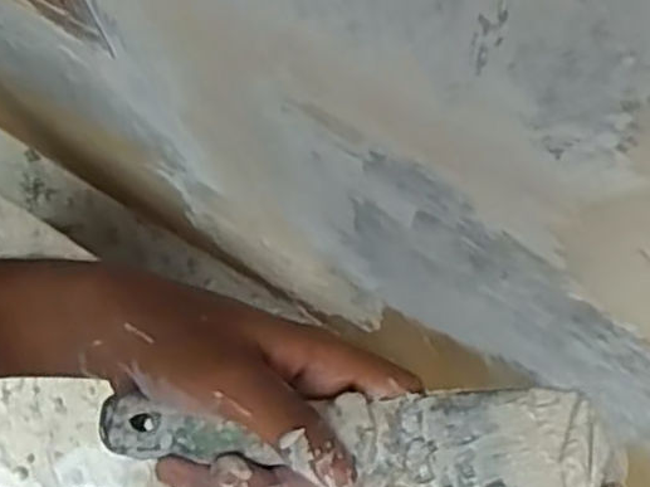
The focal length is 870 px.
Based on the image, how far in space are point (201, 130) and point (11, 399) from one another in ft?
1.370

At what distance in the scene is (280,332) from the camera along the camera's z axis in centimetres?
34.7

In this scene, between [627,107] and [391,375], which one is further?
[627,107]

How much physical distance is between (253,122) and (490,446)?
58.0 cm

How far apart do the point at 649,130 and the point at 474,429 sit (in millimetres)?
228

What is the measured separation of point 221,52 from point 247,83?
36mm

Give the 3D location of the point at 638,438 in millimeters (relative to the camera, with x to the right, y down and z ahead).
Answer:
(376, 234, 1027)

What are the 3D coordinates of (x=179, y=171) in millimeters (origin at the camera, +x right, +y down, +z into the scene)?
(-198, -97, 1193)

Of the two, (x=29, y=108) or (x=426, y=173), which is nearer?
(x=426, y=173)

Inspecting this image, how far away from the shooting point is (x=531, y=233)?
69.1 cm

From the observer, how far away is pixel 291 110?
770 mm

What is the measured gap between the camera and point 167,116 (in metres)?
1.032

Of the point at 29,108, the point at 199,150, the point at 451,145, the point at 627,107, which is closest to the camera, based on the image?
the point at 627,107

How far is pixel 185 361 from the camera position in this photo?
0.332 m

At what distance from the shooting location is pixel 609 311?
28.80 inches

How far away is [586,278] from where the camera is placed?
0.704 meters

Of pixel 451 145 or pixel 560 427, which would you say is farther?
pixel 451 145

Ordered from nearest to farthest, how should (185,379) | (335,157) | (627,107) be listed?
(185,379) < (627,107) < (335,157)

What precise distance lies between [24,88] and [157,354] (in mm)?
1118

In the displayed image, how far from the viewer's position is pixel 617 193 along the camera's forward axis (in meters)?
0.554

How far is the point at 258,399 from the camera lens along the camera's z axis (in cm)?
32.4

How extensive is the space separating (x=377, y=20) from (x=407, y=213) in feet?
0.973

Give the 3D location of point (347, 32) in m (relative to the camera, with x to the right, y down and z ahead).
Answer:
(0.015, -0.140, 0.584)
